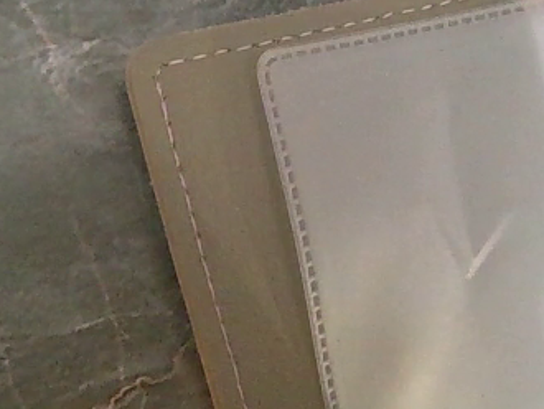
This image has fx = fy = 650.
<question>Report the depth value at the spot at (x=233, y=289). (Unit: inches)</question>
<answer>3.6 in</answer>
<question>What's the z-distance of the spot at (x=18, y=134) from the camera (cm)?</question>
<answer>8.5 cm</answer>
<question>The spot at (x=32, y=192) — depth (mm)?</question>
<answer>85 mm</answer>
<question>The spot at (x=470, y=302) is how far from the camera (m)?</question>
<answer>0.099 m</answer>
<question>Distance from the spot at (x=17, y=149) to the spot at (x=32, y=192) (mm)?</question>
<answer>6 mm</answer>
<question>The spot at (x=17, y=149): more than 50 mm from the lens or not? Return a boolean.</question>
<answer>True</answer>
